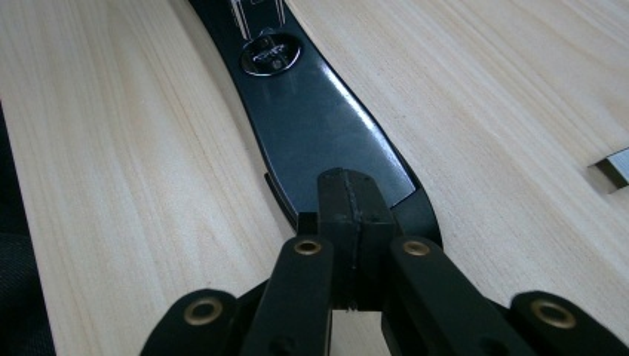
In this picture, how far from the camera is the round emblem seen at (x=272, y=52)? -> around 140 millimeters
In this picture, how far from the camera is the spot at (x=355, y=263)? -> around 76 millimeters
In this picture, how far from the camera is the spot at (x=183, y=206)? -> around 135 millimeters
In this picture, how far from the camera is the spot at (x=349, y=30)? -> around 165 millimeters
In this picture, how far from the camera is the spot at (x=149, y=257)? -> around 128 millimeters
In this picture, how far from the camera is the spot at (x=371, y=322)? -> around 113 millimeters
What's the distance from my viewpoint to the spot at (x=594, y=66)? -> around 147 millimeters
What depth would a depth sensor at the camera report for the spot at (x=601, y=238)? -> around 119 millimeters
